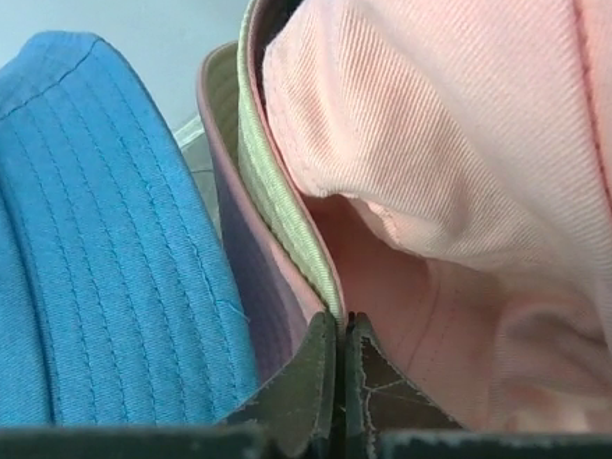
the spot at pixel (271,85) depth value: 12.7 centimetres
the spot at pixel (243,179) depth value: 15.8 centimetres
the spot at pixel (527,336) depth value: 15.1 centimetres
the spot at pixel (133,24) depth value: 55.2 centimetres
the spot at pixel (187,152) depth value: 81.6 centimetres
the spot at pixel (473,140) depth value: 9.4 centimetres
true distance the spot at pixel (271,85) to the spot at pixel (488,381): 10.4 centimetres
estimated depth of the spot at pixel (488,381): 15.7 centimetres
